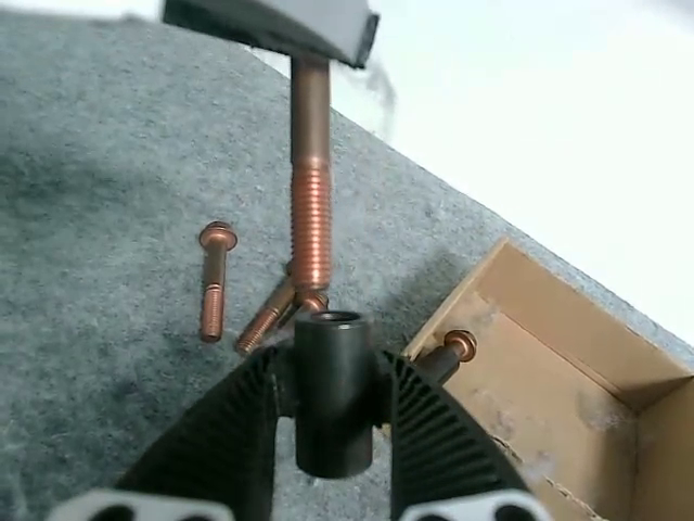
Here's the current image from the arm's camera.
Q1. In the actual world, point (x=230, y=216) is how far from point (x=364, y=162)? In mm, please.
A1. approximately 182 millimeters

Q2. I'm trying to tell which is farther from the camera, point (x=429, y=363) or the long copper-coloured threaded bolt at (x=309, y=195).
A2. point (x=429, y=363)

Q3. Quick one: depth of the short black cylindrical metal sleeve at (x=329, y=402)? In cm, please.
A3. approximately 11.1 centimeters

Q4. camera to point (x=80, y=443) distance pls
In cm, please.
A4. approximately 18.3 centimeters

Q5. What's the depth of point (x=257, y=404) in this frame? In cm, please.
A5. approximately 10.0 centimeters

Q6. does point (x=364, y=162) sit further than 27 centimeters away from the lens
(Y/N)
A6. Y

